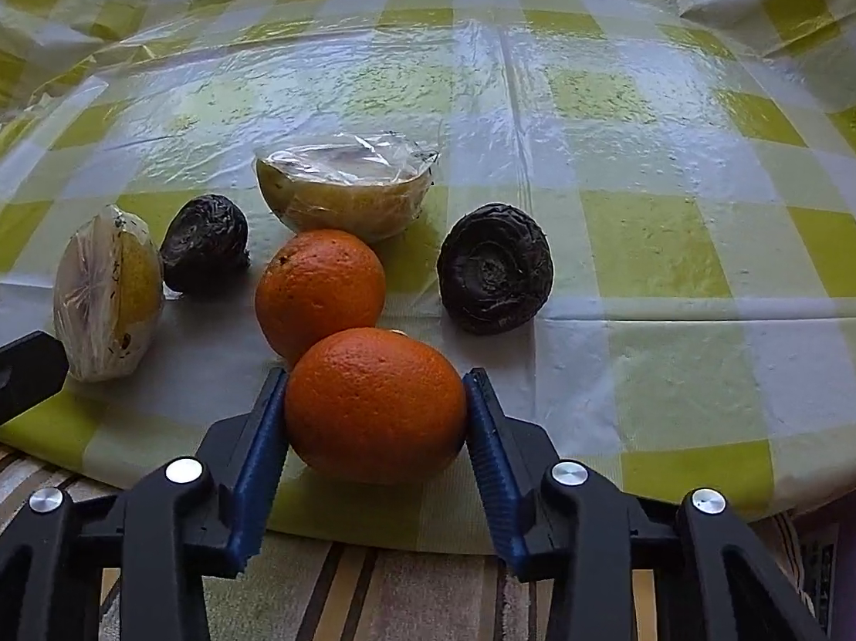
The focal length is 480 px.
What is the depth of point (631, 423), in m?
0.121
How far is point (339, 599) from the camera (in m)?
0.099
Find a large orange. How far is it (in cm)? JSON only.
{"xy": [373, 399], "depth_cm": 9.8}
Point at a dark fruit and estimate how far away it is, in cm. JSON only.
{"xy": [492, 267], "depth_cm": 14.0}
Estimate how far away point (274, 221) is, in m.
0.195
